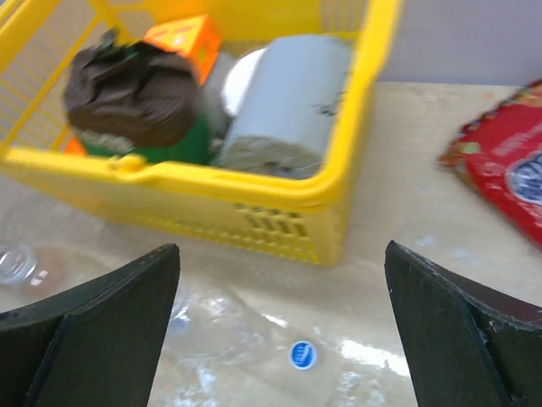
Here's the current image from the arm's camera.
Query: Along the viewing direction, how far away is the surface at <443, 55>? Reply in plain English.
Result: The estimated depth of the surface at <443, 55> from the camera is 18.5 inches.
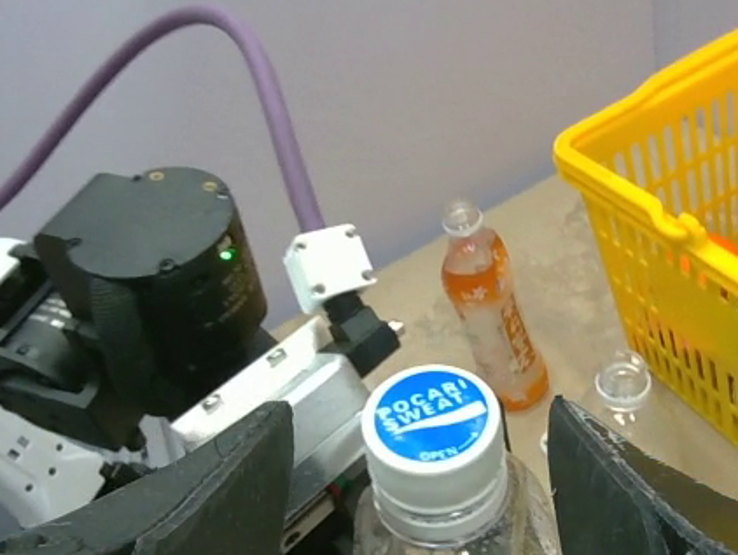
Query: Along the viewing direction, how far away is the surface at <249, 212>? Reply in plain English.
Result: The estimated depth of the surface at <249, 212> from the camera is 31.3 inches.
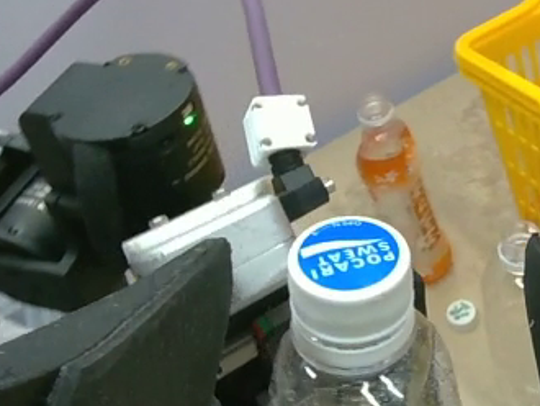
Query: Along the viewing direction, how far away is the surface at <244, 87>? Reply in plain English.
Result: The estimated depth of the surface at <244, 87> from the camera is 32.6 inches.
